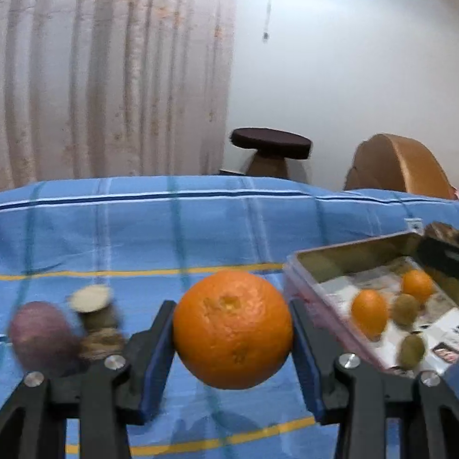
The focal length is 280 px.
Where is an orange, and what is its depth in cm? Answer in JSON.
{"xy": [231, 321], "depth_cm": 9.0}
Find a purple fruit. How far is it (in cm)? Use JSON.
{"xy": [44, 340], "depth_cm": 12.7}
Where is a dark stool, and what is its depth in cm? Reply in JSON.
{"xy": [275, 146], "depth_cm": 185.7}
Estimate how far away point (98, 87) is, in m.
1.003
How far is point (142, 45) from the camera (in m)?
1.095
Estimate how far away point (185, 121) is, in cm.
182.5
